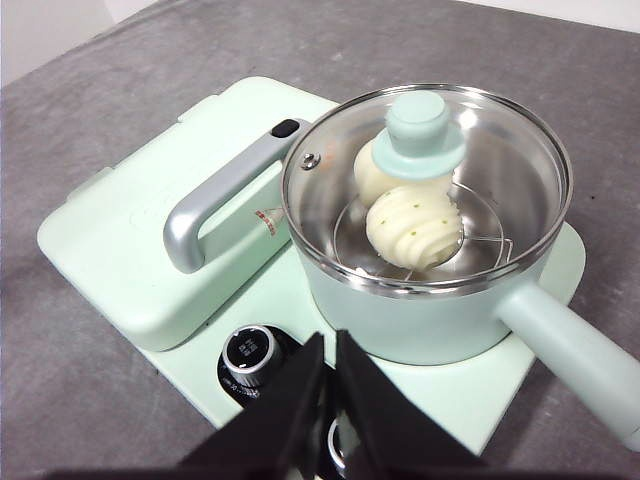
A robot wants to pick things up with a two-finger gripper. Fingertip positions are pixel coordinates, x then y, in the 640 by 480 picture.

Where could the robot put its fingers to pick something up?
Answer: [[230, 325], [283, 399]]

